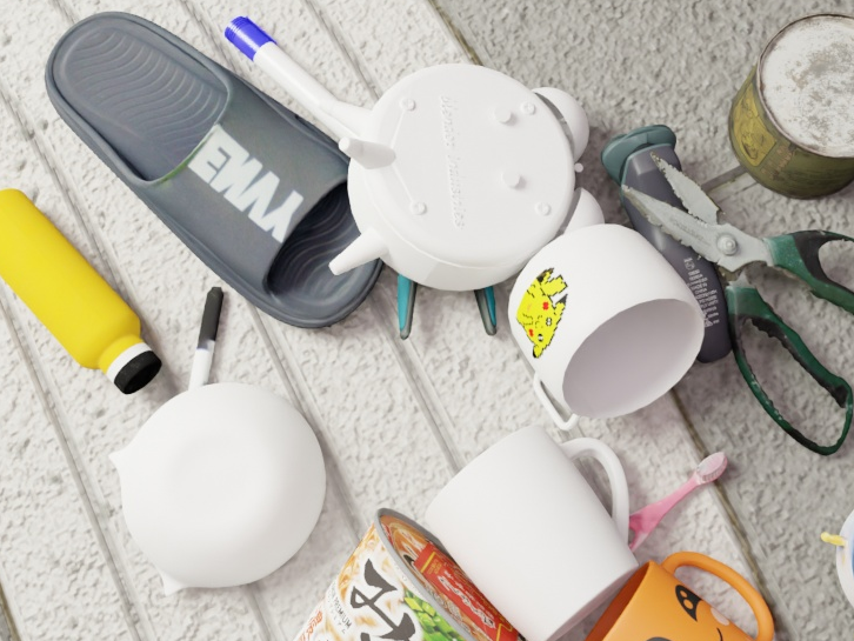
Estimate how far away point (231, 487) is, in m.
0.570
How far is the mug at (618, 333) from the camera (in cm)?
59.8
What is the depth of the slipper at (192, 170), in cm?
64.8
